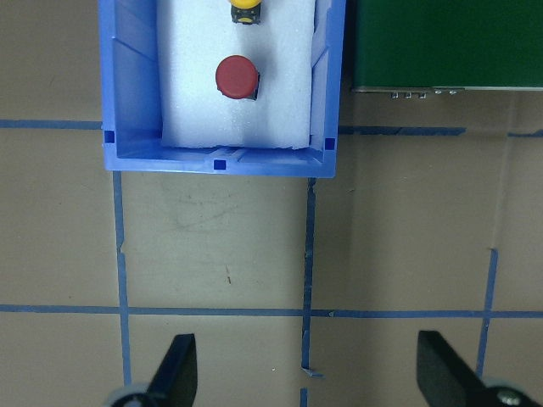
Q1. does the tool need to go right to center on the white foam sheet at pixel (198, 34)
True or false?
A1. false

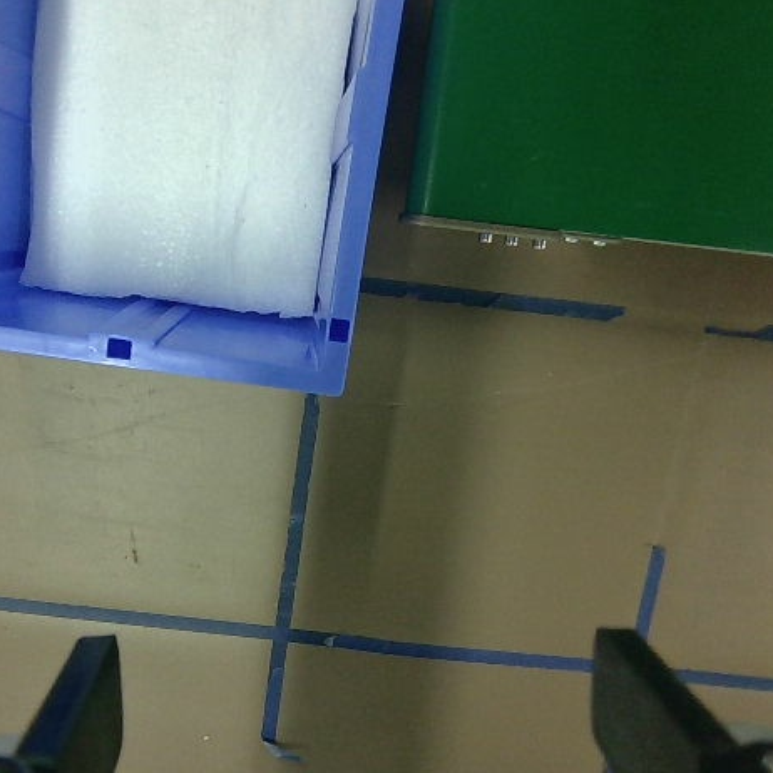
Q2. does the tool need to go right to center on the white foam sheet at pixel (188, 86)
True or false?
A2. false

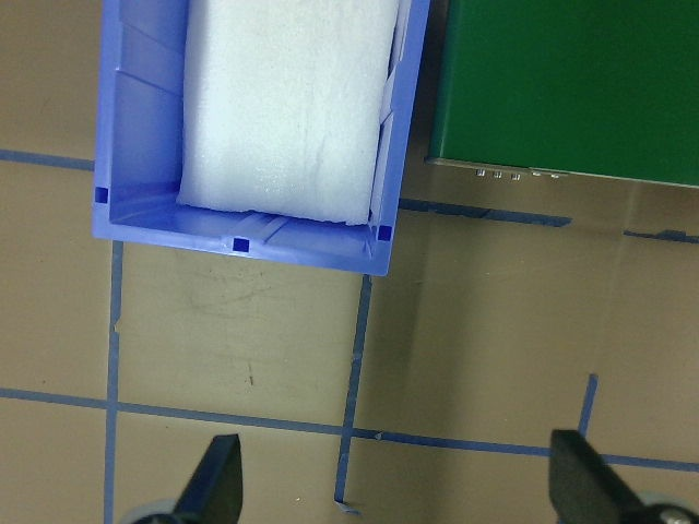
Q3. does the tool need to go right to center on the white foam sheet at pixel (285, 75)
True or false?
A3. false

